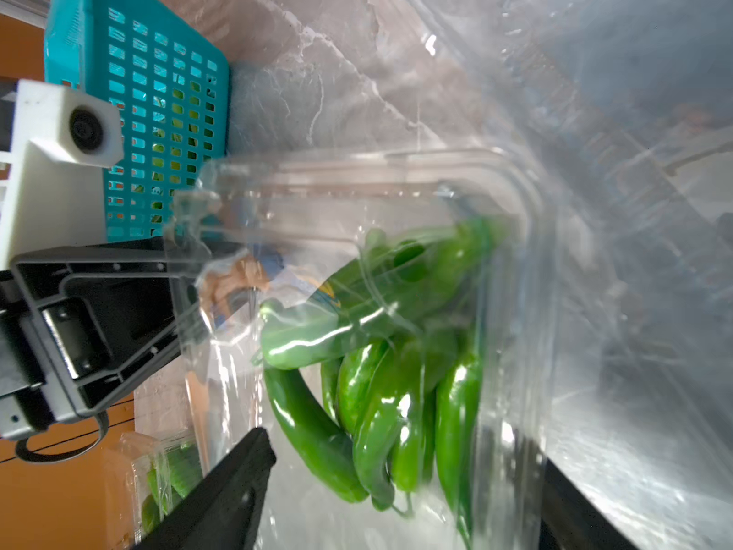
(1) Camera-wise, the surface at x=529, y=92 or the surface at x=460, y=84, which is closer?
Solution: Should be the surface at x=529, y=92.
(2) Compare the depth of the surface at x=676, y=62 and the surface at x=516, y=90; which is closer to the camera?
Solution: That's the surface at x=676, y=62.
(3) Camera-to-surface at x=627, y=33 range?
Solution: It's roughly 98 mm from the lens.
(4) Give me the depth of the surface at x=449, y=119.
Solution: Roughly 145 mm.
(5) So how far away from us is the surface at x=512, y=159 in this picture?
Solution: Estimated at 125 mm.
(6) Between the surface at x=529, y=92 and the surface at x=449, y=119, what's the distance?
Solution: I'd say 36 mm.
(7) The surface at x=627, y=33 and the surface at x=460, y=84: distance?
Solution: Looks like 62 mm.
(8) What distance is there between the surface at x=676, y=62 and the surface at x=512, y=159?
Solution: My estimate is 53 mm.
